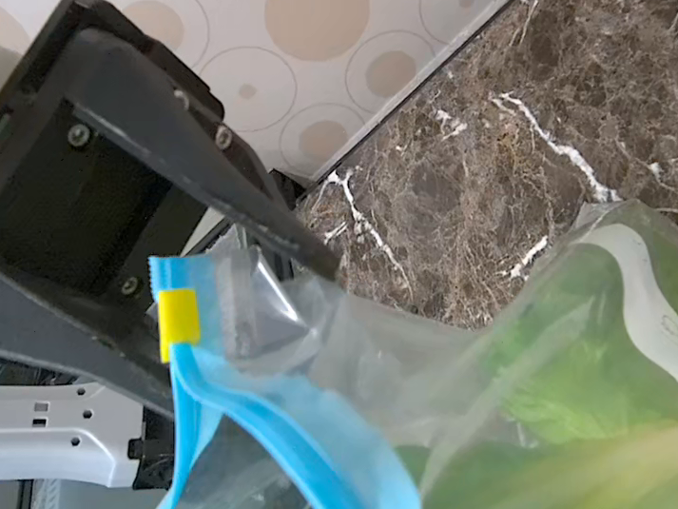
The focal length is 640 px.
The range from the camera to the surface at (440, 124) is 59.1 cm.
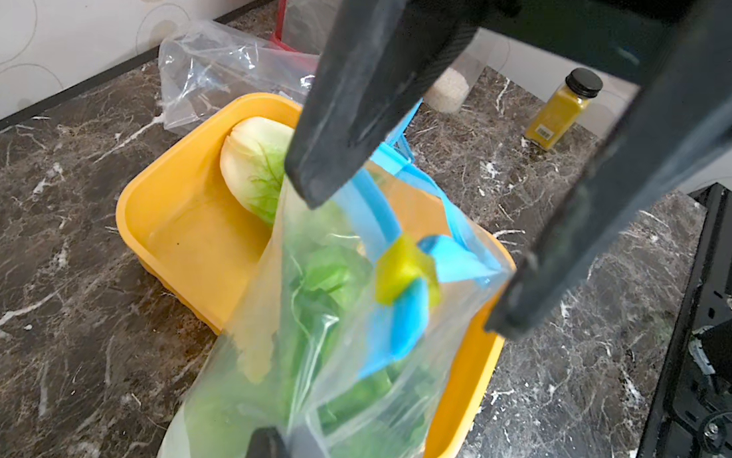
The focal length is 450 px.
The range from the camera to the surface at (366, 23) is 7.7 cm.
